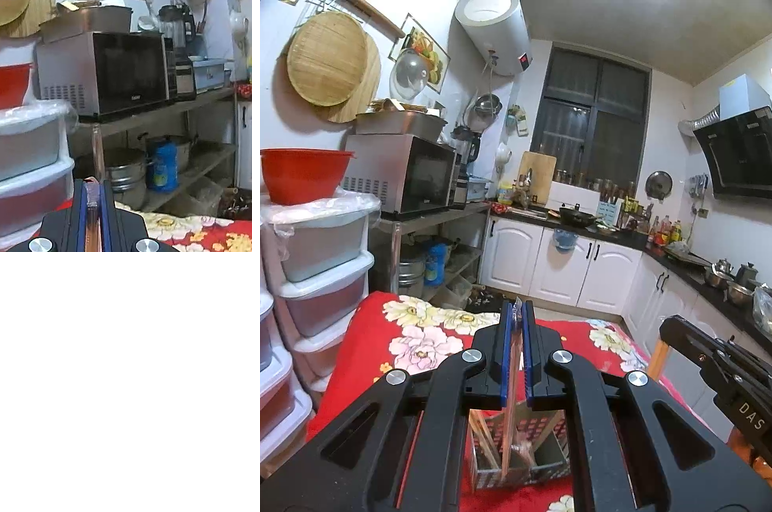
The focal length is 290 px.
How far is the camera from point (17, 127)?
66.8cm

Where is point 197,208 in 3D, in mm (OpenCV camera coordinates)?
(362, 409, 1371)

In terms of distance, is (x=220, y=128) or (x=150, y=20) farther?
(x=220, y=128)

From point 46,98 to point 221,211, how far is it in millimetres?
1090

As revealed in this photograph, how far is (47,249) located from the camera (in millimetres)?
75

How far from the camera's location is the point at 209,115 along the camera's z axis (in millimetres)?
1853

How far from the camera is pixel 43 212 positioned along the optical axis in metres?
0.792

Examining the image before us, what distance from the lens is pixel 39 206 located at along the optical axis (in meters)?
0.782

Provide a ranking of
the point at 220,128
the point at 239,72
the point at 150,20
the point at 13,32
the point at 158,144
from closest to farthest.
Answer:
the point at 13,32
the point at 158,144
the point at 150,20
the point at 220,128
the point at 239,72

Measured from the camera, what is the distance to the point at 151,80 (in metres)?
1.079

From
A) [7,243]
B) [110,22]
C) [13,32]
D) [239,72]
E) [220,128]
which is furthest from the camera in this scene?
[239,72]

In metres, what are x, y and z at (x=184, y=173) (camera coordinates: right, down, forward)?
(0.289, 0.228, 1.366)

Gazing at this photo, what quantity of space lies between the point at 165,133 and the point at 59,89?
3.061ft

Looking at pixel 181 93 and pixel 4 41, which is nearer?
pixel 4 41

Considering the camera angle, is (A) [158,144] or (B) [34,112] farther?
(A) [158,144]

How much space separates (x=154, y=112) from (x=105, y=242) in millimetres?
991

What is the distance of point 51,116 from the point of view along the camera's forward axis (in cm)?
74.1

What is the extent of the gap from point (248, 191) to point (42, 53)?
1549mm

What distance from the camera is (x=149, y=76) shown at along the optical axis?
1.067 meters

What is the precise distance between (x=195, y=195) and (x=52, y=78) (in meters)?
0.921

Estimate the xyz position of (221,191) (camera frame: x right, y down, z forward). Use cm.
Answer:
(53.2, 35.7, 150.2)

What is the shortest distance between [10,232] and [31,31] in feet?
2.450

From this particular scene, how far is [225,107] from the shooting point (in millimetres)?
1760
